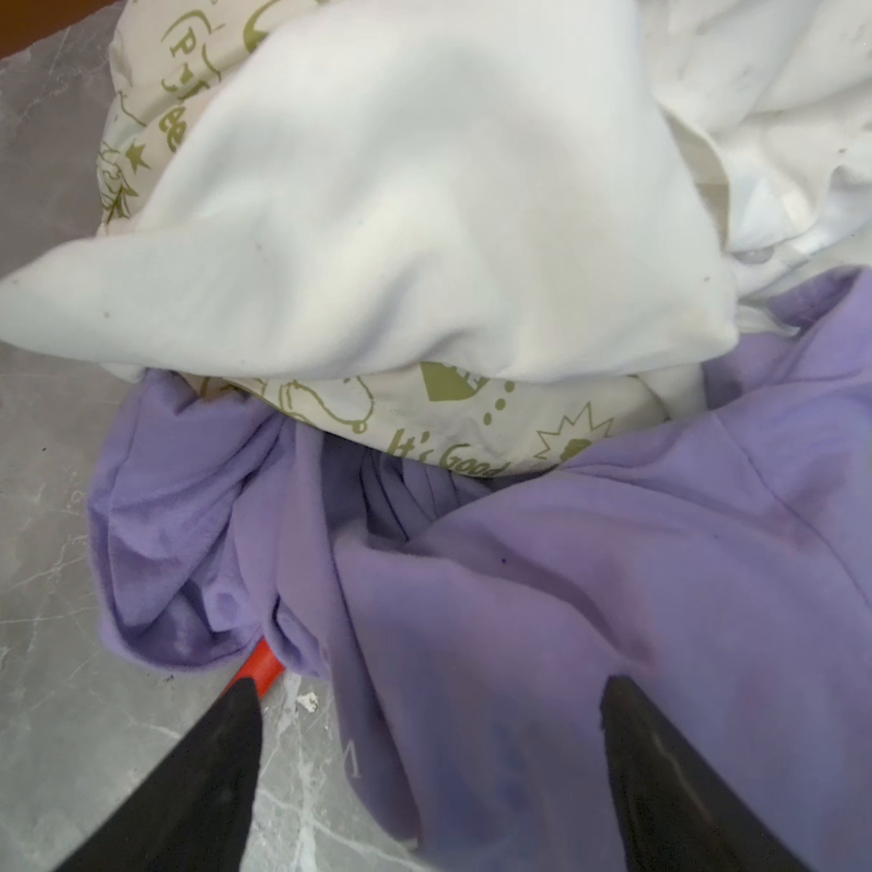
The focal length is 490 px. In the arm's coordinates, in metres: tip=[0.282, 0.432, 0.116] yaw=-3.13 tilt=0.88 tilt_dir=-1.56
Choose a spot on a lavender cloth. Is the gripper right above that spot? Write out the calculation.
Lavender cloth: at (656, 565)
Spot straight below the gripper: (426, 690)
Gap right in the image ≈ 0.060 m
Gap up in the image ≈ 0.027 m
Image right, in the arm's axes = (cos(yaw), sin(yaw)) = (cos(-3.13), sin(-3.13)) = (-1.000, -0.012)
Image up, in the arm's axes = (-sin(yaw), cos(yaw)) = (0.012, -1.000)
Move = gap right × image right + gap up × image up = 0.060 × (-1.000, -0.012) + 0.027 × (0.012, -1.000) = (-0.060, -0.028) m
New position = tip + move = (0.282, 0.432) + (-0.060, -0.028) = (0.222, 0.404) m
Length of the move = √((-0.060)² + (-0.028)²) = 0.066 m
Lined up (within 0.02 m)? 0.066 ≥ 0.02, so no
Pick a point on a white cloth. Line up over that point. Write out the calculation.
White cloth: at (392, 190)
Spot straight below the gripper: (426, 690)
Gap right in the image ≈ -0.007 m
Gap up in the image ≈ 0.093 m
Image right, in the arm's axes = (cos(yaw), sin(yaw)) = (cos(-3.13), sin(-3.13)) = (-1.000, -0.012)
Image up, in the arm's axes = (-sin(yaw), cos(yaw)) = (0.012, -1.000)
Move = gap right × image right + gap up × image up = -0.007 × (-1.000, -0.012) + 0.093 × (0.012, -1.000) = (0.008, -0.093) m
New position = tip + move = (0.282, 0.432) + (0.008, -0.093) = (0.290, 0.339) m
Length of the move = √(0.008² + (-0.093)²) = 0.093 m
Lined up already (within 0.02 m)? 0.093 ≥ 0.02, so no
